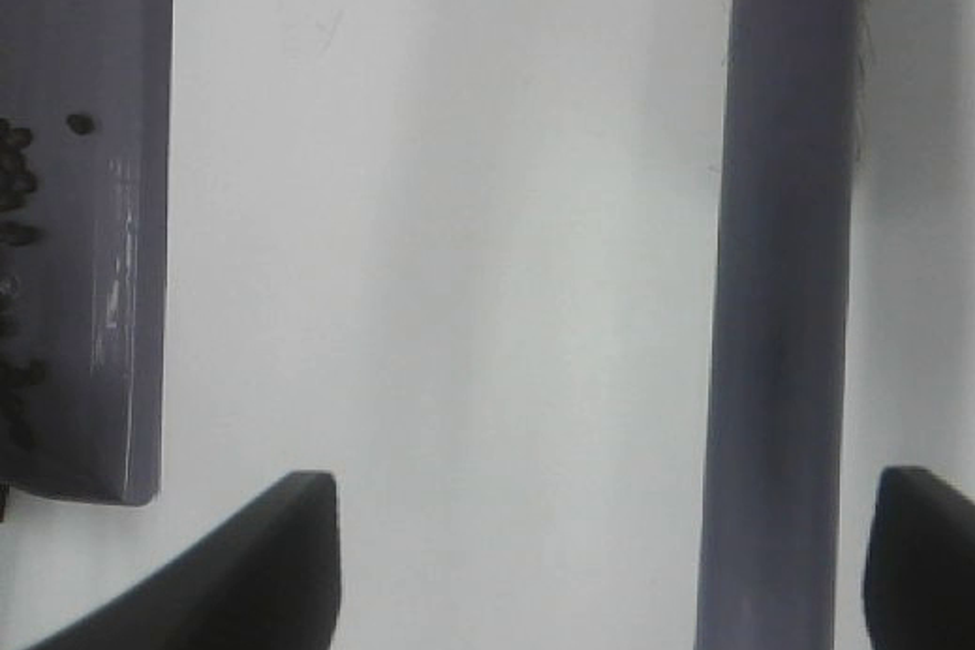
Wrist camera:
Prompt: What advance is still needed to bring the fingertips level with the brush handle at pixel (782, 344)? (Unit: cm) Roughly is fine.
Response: 7

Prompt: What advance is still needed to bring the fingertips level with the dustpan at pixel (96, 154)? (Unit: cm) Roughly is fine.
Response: 27

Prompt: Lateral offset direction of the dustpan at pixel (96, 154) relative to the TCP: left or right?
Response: left

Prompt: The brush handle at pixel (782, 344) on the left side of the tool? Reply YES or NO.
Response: NO

